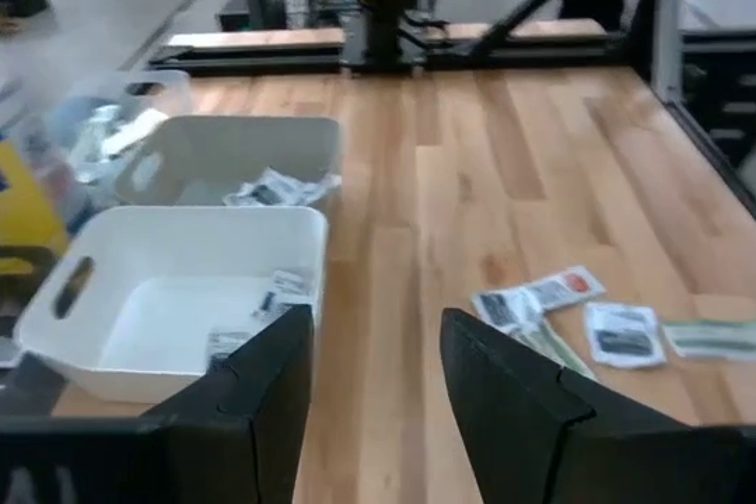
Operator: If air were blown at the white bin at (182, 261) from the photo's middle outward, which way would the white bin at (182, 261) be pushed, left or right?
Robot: Left
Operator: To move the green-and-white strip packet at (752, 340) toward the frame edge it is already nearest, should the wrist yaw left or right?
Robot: Left
